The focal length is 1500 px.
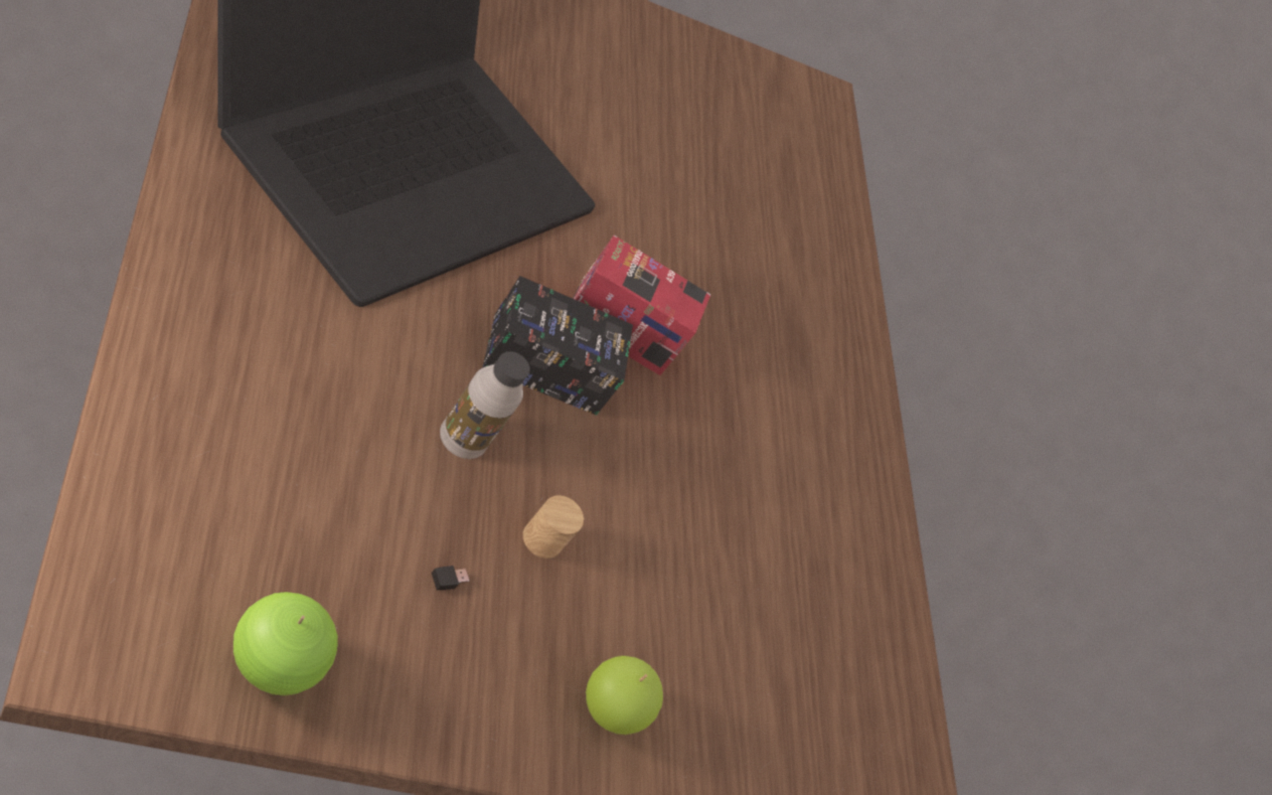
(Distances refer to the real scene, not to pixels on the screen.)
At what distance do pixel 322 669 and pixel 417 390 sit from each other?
346 mm

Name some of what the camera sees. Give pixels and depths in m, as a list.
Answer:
- box (644, 302): 1.524 m
- cylinder (553, 527): 1.350 m

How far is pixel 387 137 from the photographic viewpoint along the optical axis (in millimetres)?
1582

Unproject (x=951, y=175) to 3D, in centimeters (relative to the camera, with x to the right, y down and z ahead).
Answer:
(68.5, -48.2, 324.9)

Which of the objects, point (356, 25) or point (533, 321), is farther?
point (356, 25)

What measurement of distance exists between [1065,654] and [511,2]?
148.1 cm

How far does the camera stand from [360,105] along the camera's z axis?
1591 mm

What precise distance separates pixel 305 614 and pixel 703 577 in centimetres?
44.1

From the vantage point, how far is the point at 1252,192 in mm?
3864

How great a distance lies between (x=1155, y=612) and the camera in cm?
274.2

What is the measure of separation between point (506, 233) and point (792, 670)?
54.3 cm

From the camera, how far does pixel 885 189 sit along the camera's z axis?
310.4 cm

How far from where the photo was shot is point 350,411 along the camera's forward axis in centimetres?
137.8

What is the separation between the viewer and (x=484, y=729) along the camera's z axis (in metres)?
1.258

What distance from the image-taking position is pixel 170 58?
7.824 feet

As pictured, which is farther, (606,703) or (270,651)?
(606,703)

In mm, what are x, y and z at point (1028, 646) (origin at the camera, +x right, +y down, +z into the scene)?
(665, 422, 2537)

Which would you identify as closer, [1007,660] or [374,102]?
[374,102]
